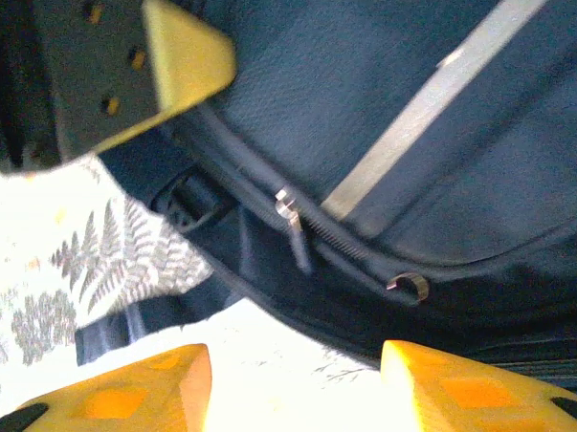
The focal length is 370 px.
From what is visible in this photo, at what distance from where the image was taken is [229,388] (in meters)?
0.206

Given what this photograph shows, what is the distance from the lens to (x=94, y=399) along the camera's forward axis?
68mm

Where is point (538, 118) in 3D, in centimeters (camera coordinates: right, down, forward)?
(7.1, -2.8, 10.5)

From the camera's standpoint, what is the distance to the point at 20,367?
27.1cm

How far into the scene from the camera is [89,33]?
11.4 centimetres

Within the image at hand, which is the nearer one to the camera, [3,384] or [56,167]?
[56,167]

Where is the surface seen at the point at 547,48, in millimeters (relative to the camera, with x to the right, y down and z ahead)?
(70, -45, 100)

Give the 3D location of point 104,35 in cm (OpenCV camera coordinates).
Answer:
(-5.7, -5.6, 11.6)

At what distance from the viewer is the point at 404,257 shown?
0.434ft

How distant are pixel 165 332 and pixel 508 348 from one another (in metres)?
0.186

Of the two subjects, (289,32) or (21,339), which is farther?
(21,339)

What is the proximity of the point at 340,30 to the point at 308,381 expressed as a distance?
162mm

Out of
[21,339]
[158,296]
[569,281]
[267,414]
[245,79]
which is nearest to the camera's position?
[569,281]

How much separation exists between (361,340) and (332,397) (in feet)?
0.180

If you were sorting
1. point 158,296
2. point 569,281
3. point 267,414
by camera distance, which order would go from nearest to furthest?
point 569,281
point 267,414
point 158,296

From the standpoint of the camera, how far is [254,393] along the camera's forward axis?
0.656ft

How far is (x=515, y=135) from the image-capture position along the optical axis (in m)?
0.108

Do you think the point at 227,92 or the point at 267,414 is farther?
the point at 267,414

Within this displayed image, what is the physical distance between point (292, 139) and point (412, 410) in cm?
9.7

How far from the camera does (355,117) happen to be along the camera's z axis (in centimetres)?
12.7

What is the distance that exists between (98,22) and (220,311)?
15.8 centimetres

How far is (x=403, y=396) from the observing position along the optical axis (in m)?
0.078
